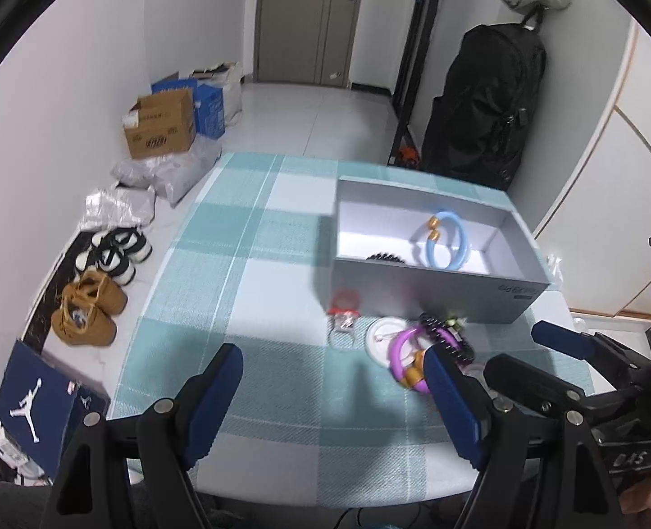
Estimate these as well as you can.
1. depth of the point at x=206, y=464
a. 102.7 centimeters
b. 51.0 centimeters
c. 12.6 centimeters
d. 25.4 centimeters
c
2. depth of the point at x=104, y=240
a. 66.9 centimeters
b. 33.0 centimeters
a
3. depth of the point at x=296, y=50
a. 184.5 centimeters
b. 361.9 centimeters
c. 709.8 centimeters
a
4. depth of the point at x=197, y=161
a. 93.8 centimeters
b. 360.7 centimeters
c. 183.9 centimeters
a
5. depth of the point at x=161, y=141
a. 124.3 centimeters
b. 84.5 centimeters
b
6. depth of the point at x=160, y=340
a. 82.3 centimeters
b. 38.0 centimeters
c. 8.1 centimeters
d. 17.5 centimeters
d
